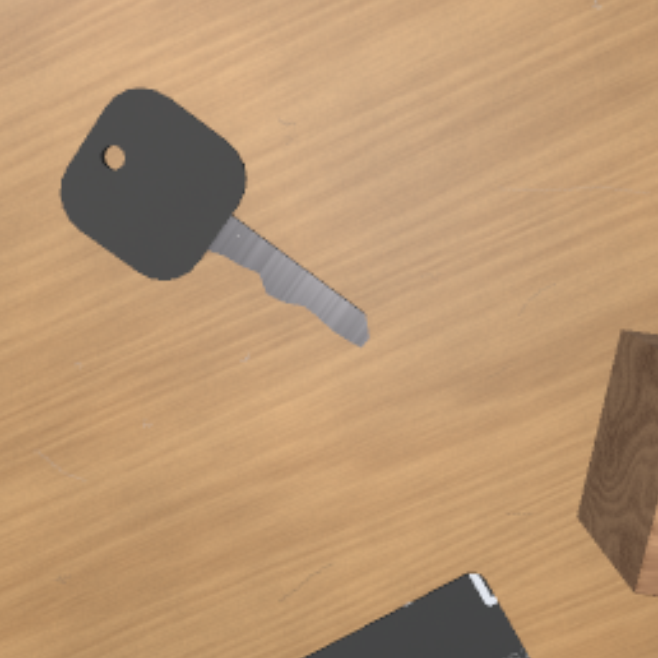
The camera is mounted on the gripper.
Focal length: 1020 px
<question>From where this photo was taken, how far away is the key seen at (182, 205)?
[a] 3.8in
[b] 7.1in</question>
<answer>[b]</answer>
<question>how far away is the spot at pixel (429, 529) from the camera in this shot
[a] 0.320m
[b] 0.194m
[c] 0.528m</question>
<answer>[b]</answer>
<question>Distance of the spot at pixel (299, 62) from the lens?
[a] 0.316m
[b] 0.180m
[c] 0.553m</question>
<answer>[b]</answer>
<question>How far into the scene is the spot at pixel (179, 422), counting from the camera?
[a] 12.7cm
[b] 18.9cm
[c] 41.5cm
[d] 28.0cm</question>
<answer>[b]</answer>
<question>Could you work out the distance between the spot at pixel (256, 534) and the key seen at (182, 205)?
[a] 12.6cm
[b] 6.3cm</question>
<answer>[b]</answer>
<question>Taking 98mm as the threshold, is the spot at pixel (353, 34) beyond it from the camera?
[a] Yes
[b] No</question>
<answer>[a]</answer>
